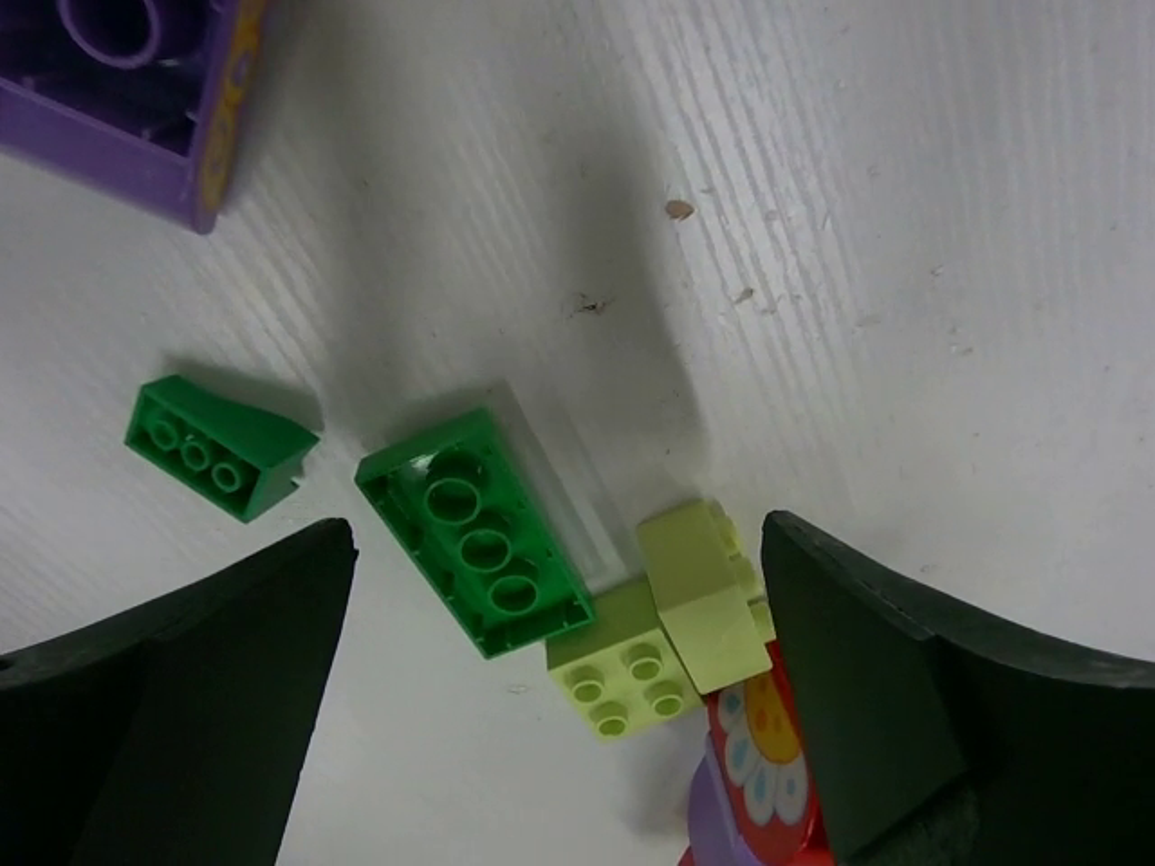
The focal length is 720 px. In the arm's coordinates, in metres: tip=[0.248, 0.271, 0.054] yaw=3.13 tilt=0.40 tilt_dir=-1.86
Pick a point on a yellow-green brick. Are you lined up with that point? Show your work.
Yellow-green brick: at (619, 672)
Going straight down, the gripper lands at: (547, 467)
Gap right in the picture ≈ 0.016 m
Gap up in the picture ≈ -0.053 m
Picture right, in the arm's axes = (cos(yaw), sin(yaw)) = (cos(3.13), sin(3.13)) = (-1.000, 0.012)
Picture up, in the arm's axes = (-sin(yaw), cos(yaw)) = (-0.012, -1.000)
Move = gap right × picture right + gap up × picture up = 0.016 × (-1.000, 0.012) + (-0.053) × (-0.012, -1.000) = (-0.015, 0.053) m
Goal = tip + move = (0.248, 0.271) + (-0.015, 0.053) = (0.233, 0.324) m
Distance to move = √((-0.015)² + 0.053²) = 0.055 m
Lined up (within 0.02 m)? 0.055 ≥ 0.02, so no
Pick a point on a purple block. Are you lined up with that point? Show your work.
Purple block: at (121, 91)
Going straight down, the gripper lands at: (547, 467)
Gap right in the picture ≈ -0.064 m
Gap up in the picture ≈ 0.084 m
Picture right, in the arm's axes = (cos(yaw), sin(yaw)) = (cos(3.13), sin(3.13)) = (-1.000, 0.012)
Picture up, in the arm's axes = (-sin(yaw), cos(yaw)) = (-0.012, -1.000)
Move = gap right × picture right + gap up × picture up = -0.064 × (-1.000, 0.012) + 0.084 × (-0.012, -1.000) = (0.063, -0.085) m
Goal = tip + move = (0.248, 0.271) + (0.063, -0.085) = (0.311, 0.186) m
Distance to move = √(0.063² + (-0.085)²) = 0.106 m
Lined up (within 0.02 m)? 0.106 ≥ 0.02, so no
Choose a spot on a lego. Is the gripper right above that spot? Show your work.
Lego: at (235, 451)
Going straight down, the gripper lands at: (547, 467)
Gap right in the picture ≈ -0.063 m
Gap up in the picture ≈ 0.018 m
Picture right, in the arm's axes = (cos(yaw), sin(yaw)) = (cos(3.13), sin(3.13)) = (-1.000, 0.012)
Picture up, in the arm's axes = (-sin(yaw), cos(yaw)) = (-0.012, -1.000)
Move = gap right × picture right + gap up × picture up = -0.063 × (-1.000, 0.012) + 0.018 × (-0.012, -1.000) = (0.063, -0.019) m
Goal = tip + move = (0.248, 0.271) + (0.063, -0.019) = (0.311, 0.252) m
Distance to move = √(0.063² + (-0.019)²) = 0.066 m
Lined up (within 0.02 m)? 0.066 ≥ 0.02, so no
